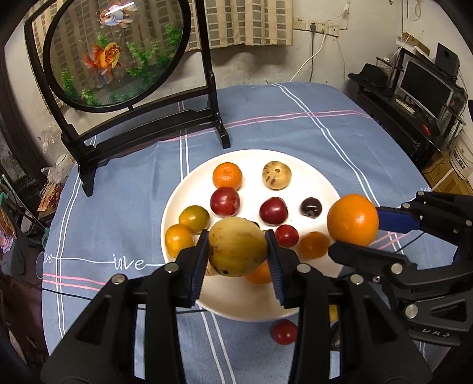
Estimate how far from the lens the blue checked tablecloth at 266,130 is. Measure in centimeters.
Looks like 37.6 centimeters.

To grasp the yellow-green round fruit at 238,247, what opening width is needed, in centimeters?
Maybe 3.4 centimeters.

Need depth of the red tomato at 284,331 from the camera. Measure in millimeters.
Approximately 149 millimeters.

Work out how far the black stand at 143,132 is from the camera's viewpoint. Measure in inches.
Around 13.8 inches.

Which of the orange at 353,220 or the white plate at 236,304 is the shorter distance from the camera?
The orange sits closer.

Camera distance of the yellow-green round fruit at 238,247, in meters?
I'd estimate 0.096 meters.

